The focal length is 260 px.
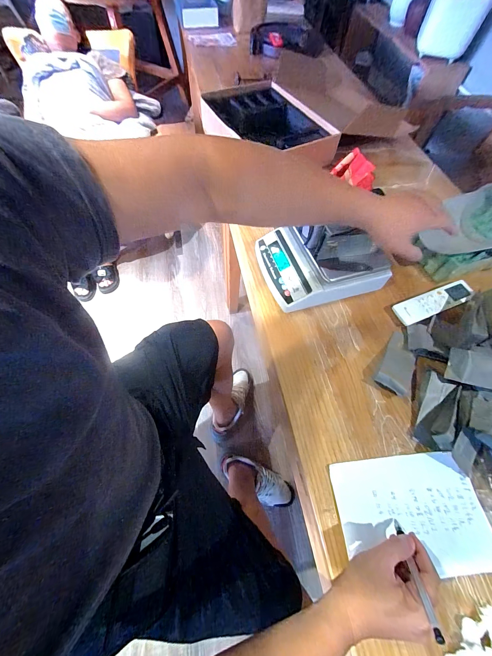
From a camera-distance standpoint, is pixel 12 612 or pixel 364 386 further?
pixel 364 386

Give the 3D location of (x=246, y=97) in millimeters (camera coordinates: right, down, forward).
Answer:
(3, -722, 807)

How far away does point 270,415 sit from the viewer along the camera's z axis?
1.18 m

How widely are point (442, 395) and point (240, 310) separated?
1.05m

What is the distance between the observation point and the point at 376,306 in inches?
21.94

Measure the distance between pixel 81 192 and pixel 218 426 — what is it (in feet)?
3.04

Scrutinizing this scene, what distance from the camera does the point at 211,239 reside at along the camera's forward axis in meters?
1.70

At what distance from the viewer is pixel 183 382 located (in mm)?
604

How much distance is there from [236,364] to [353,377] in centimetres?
78.9

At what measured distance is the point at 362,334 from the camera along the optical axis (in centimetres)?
52.6

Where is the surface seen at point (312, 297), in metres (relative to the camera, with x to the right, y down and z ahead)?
(0.133, -0.061, 0.512)

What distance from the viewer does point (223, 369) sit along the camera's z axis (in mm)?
780

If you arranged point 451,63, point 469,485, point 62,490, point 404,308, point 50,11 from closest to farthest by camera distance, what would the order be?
point 62,490 → point 469,485 → point 404,308 → point 50,11 → point 451,63

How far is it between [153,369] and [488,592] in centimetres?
64.3

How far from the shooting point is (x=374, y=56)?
5.942 ft

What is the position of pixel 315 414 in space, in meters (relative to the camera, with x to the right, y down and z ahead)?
(0.121, 0.149, 0.446)

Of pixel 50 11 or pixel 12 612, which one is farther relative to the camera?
pixel 50 11

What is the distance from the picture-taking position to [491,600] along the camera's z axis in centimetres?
34.1

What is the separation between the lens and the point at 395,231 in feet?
1.24

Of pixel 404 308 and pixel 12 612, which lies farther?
pixel 404 308

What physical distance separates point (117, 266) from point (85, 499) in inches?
57.11

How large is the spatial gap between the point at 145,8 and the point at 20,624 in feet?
9.68

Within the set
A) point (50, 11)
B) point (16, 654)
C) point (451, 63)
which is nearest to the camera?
point (16, 654)
